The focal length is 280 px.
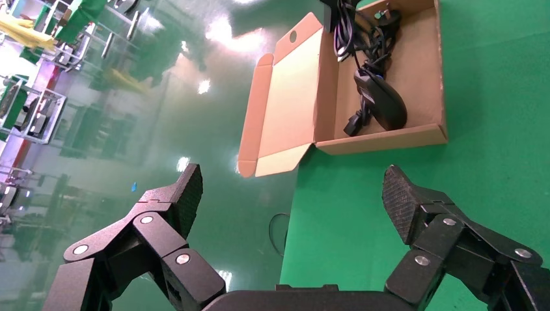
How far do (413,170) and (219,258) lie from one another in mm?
1372

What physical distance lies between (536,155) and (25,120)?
539.3 cm

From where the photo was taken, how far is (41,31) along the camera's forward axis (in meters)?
3.614

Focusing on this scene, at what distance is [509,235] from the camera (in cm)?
31.1

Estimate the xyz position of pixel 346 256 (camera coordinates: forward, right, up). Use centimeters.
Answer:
(41.7, 10.6, -15.0)

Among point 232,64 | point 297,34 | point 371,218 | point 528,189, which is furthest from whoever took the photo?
point 232,64

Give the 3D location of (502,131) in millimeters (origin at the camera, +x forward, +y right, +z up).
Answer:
(343, 277, 29)

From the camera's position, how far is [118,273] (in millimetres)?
100

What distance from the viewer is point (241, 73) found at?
1917 millimetres

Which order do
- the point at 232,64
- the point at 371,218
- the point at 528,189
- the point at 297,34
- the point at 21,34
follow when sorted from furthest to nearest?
the point at 21,34 > the point at 232,64 > the point at 297,34 > the point at 371,218 > the point at 528,189

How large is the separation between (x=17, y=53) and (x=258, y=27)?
4025 millimetres

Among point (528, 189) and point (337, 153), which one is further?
point (337, 153)

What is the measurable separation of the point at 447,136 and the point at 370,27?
0.750ft

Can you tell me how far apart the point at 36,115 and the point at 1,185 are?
1.098m

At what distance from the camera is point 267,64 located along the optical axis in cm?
66.9

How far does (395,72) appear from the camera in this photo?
0.458 m

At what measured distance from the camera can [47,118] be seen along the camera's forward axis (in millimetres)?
4218

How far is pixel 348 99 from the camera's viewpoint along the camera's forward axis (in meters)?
0.501

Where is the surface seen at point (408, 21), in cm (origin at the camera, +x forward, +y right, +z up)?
(47.1, 22.2, 22.4)

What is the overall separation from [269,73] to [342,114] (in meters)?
0.227

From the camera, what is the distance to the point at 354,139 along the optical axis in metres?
0.419

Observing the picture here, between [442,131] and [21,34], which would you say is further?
[21,34]
